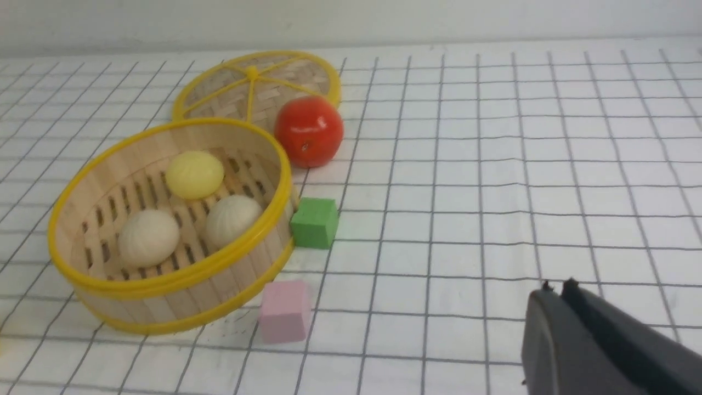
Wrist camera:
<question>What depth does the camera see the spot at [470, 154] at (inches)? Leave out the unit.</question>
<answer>22.1</answer>
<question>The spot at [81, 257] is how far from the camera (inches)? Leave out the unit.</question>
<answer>18.7</answer>
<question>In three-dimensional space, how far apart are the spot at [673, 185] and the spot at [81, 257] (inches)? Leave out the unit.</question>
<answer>22.7</answer>
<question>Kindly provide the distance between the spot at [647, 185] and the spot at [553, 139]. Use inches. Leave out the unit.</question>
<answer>4.3</answer>
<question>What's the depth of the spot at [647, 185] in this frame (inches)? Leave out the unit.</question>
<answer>19.5</answer>
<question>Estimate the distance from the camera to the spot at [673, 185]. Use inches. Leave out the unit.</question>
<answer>19.4</answer>
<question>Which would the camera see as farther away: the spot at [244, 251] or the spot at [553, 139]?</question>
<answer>spot at [553, 139]</answer>
